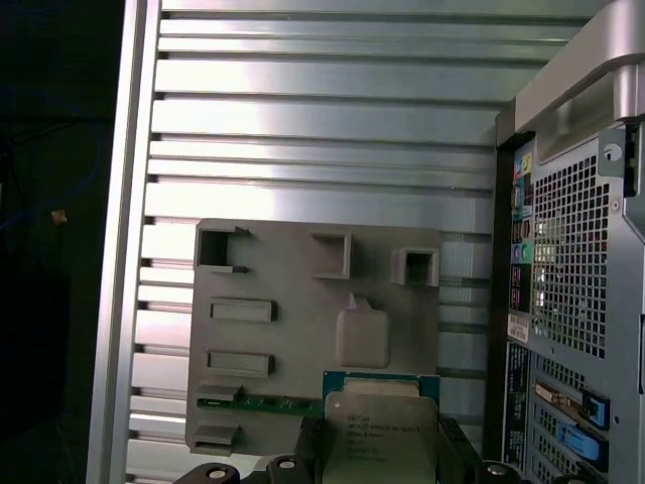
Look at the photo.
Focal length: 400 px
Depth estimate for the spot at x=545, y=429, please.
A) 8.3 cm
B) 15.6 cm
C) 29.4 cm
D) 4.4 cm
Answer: C
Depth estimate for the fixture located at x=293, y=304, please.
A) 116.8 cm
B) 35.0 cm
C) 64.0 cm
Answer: B
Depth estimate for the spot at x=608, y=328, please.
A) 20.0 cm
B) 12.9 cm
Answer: A
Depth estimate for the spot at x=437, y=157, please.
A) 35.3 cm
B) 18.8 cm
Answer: A
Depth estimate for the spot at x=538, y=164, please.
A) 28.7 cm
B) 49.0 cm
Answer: A
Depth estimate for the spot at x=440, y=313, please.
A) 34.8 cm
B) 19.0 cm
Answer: A
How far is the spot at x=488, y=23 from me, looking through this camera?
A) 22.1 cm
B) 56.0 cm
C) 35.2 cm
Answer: C
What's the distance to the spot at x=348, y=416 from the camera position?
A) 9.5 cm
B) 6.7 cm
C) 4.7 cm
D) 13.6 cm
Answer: D
